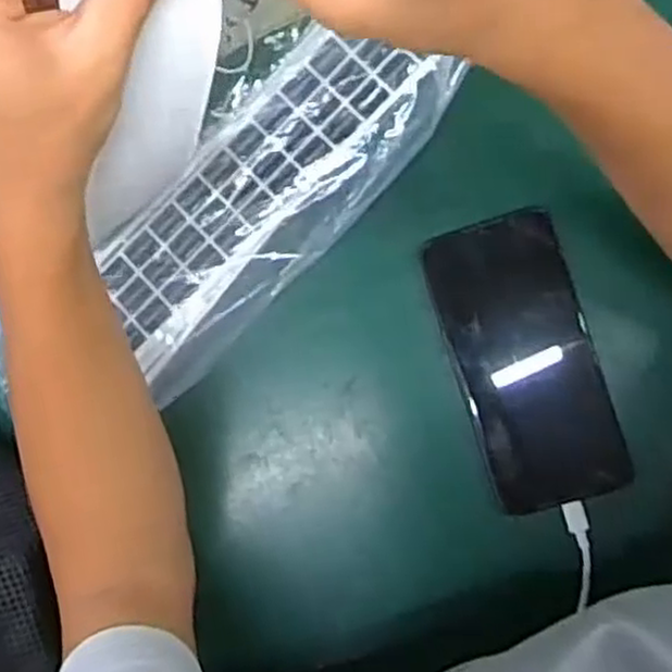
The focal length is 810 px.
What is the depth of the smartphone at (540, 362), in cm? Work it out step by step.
Edges: (479, 221), (571, 502)
Real size parallel to the image plane ≈ 16.5 cm
Size in pixels = sqrt((571 - 479)^2 + (502 - 221)^2) = 296 px
Depth = focal length * real size / size in pixels = 810 * 16.5 / 296 = 45.2 cm
